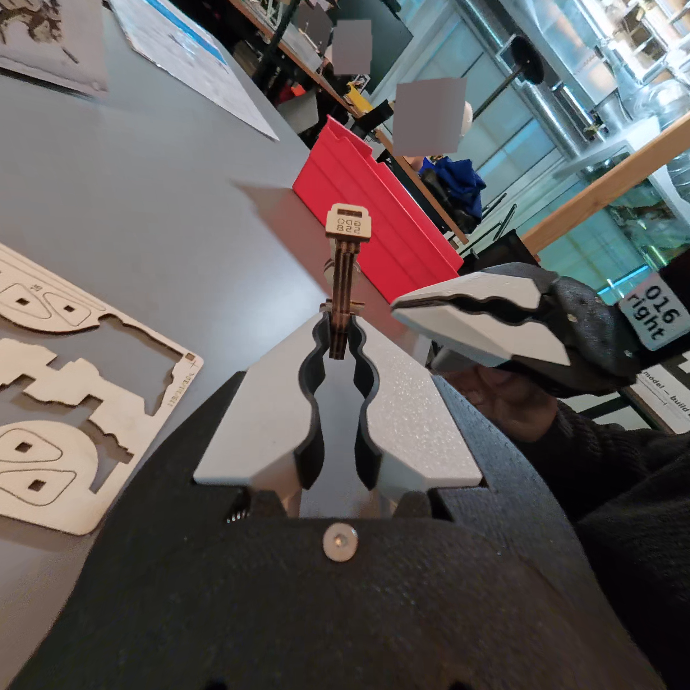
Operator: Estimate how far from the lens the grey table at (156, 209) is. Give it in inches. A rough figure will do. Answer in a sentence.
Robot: From the lens, the grey table at (156, 209) is about 8in away.
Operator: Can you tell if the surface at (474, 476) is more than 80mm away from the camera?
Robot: no
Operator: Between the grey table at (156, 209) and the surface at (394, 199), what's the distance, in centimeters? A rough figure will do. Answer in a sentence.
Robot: The actual distance between the grey table at (156, 209) and the surface at (394, 199) is close to 27cm.
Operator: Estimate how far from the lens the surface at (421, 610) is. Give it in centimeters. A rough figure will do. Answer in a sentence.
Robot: In this image, the depth of the surface at (421, 610) is roughly 4cm.
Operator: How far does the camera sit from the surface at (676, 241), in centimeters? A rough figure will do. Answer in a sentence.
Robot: The z-distance from the camera to the surface at (676, 241) is 375cm.
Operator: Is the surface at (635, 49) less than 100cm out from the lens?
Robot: no
